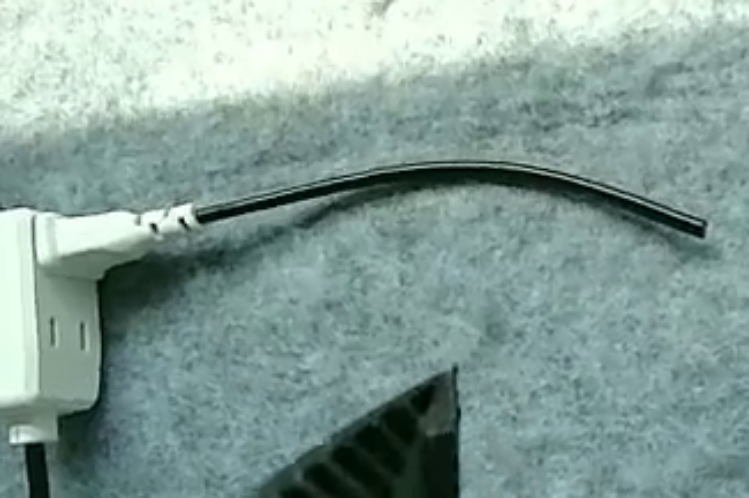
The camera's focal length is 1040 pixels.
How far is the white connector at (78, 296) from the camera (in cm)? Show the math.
Physical size ≈ 4.8 cm
Edges: (77, 217), (80, 408)
Size in pixels = √((80 − 77)² + (408 − 217)²) = 191 px
Distance = focal length × physical size / size in pixels = 1040 × 4.8 / 191 = 26.1 cm
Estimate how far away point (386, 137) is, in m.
0.263
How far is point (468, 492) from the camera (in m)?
0.244
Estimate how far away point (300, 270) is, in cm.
26.3
